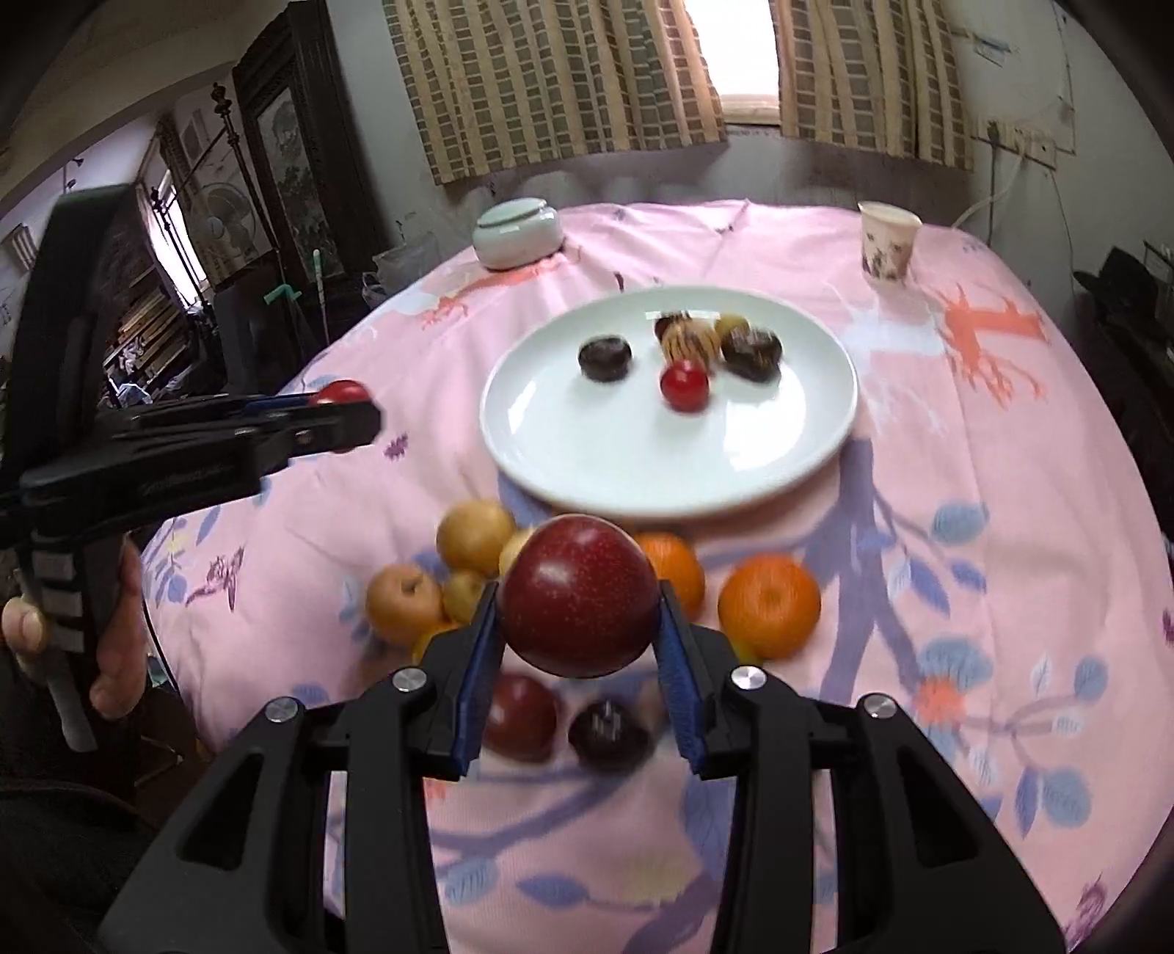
Prompt: If the camera faces along -z, as in OpenGL, which would have the smaller z coordinate, the dark red round fruit at pixel (580,591) or the paper cup at pixel (890,230)?
Response: The paper cup.

Prompt: Suppose you skip the paper cup at pixel (890,230) except when it is farther from the camera than the dark red round fruit at pixel (580,591). Do you skip the paper cup at pixel (890,230)?
Response: No.

Prompt: Rejecting the object shown higher in the frame, which of the paper cup at pixel (890,230) or the dark cherry at pixel (609,740) would be chosen?
Response: The dark cherry.

Prompt: Is a leftward move in the image the correct choice for getting from the paper cup at pixel (890,230) to the dark cherry at pixel (609,740)?
Response: Yes.

